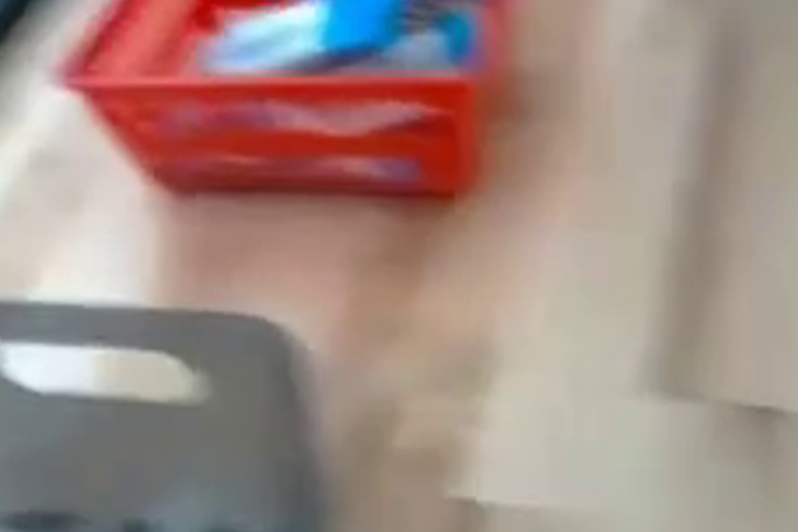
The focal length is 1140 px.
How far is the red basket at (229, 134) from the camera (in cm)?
40.7
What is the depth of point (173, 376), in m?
0.284
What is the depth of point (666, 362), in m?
0.338
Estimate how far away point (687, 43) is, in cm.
43.9
